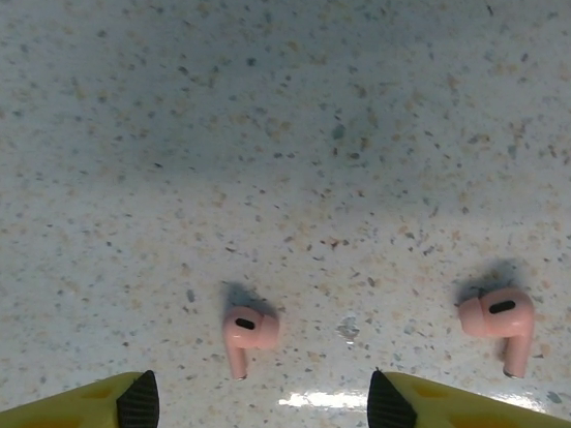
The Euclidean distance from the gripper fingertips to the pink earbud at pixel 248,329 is 5.6 centimetres.
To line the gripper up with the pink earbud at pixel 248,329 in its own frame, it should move 0.4 centimetres left and 2.2 centimetres down.
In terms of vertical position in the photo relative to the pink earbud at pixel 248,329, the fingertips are further down.
